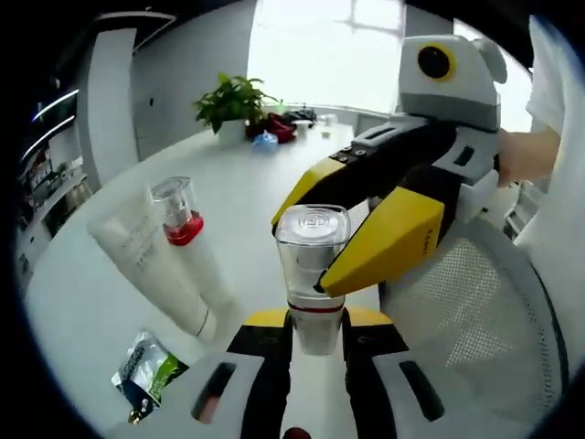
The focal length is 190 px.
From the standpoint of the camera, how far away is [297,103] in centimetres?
183.0

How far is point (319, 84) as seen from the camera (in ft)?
5.50

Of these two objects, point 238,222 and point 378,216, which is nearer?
point 378,216

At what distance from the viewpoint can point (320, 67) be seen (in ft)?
5.05

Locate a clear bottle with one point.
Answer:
(313, 261)

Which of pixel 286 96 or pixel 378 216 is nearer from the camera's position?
pixel 378 216

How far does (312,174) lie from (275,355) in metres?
0.09

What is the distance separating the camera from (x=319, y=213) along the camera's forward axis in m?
0.08

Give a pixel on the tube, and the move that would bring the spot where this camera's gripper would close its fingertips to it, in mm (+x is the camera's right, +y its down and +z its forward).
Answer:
[155, 261], offset (-110, -25, -20)

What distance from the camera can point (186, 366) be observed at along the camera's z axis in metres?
0.14

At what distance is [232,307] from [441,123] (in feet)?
0.94

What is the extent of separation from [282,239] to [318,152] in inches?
29.77

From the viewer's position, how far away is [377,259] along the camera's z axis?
60mm

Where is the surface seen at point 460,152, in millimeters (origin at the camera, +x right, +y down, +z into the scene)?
(74, -37, 70)

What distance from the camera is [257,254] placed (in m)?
0.30

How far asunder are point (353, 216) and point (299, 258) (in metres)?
0.34

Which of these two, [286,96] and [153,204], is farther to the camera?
[286,96]

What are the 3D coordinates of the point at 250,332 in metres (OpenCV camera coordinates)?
(-0.029, 0.051, 0.079)

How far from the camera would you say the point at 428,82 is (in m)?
0.08
